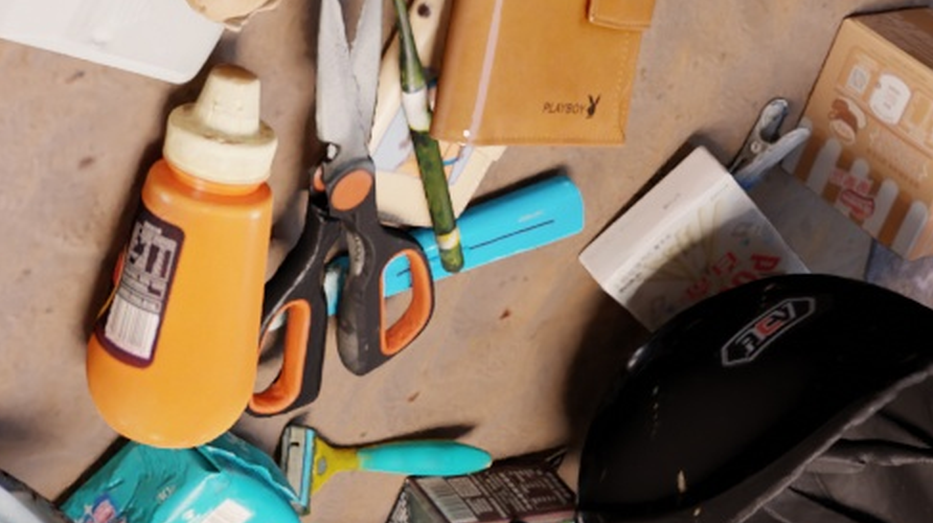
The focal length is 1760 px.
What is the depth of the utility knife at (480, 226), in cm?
78.4
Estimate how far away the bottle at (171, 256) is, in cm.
66.6
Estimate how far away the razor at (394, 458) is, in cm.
86.1
